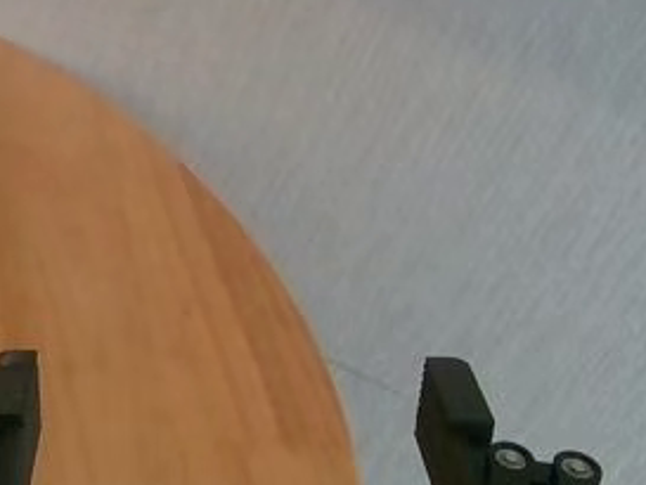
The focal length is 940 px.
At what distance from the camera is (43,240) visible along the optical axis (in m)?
0.413

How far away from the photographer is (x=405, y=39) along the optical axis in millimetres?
526

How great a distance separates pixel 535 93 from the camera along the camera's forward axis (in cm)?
53.3

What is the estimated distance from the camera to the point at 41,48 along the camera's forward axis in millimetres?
553

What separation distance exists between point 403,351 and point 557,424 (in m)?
0.106

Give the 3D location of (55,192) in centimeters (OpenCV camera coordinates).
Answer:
(-13.1, -2.4, 44.7)

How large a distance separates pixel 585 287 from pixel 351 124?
0.552 feet

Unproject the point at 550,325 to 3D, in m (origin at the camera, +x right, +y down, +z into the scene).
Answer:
(0.134, 0.048, 0.603)

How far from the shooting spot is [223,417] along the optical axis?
0.376 m

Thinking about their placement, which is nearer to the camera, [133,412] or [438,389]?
[438,389]

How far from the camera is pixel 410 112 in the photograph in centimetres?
54.7

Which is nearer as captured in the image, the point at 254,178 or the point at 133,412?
the point at 133,412

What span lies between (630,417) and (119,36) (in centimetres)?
39.1

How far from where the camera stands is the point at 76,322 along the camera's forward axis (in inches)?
15.00

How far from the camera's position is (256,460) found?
1.204 ft

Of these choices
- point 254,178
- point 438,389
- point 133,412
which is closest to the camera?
point 438,389

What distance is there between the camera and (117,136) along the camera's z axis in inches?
20.36

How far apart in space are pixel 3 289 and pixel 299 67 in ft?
0.775

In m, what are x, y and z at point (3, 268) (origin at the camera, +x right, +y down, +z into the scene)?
(-0.136, 0.012, 0.387)

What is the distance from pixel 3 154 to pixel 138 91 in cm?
12.6

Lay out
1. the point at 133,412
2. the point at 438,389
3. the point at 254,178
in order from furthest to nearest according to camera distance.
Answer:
the point at 254,178 > the point at 133,412 > the point at 438,389

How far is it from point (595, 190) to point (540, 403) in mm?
151
